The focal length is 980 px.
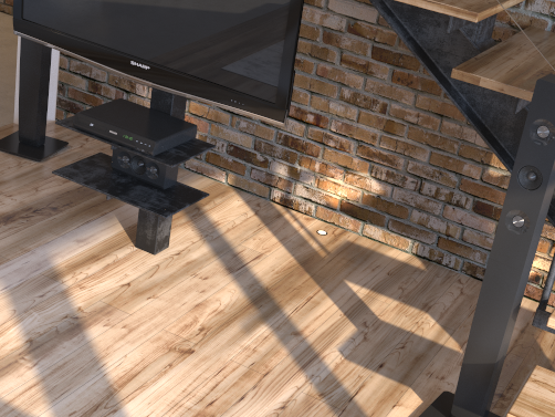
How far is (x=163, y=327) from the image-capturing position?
3.49m

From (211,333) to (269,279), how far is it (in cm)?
49

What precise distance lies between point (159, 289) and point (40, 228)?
633 mm

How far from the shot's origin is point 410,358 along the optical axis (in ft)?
11.6

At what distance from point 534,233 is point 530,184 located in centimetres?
15

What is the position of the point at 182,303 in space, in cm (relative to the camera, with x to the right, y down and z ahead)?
(-35, 35, 365)

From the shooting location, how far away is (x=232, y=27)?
10.8ft

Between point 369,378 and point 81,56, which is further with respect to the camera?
point 81,56

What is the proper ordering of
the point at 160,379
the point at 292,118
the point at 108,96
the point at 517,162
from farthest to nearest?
1. the point at 108,96
2. the point at 292,118
3. the point at 160,379
4. the point at 517,162

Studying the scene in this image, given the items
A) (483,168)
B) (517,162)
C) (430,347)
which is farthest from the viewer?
(483,168)

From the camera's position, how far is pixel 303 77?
4.30 metres

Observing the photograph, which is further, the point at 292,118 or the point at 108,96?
the point at 108,96

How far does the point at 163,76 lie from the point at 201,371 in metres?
1.04

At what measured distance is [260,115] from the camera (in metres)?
3.35

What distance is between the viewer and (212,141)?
4.64m

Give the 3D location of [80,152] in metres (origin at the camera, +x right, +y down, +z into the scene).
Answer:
(-0.95, -0.27, 4.77)

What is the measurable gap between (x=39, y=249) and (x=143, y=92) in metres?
1.18

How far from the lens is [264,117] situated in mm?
3339

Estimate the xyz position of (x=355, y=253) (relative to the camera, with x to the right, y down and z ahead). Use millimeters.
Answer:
(338, 195, 4232)

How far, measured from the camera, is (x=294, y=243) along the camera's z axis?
4.23 m

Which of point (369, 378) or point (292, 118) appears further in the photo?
point (292, 118)

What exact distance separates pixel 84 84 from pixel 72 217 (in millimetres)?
1015

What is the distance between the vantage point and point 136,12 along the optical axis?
3463 millimetres
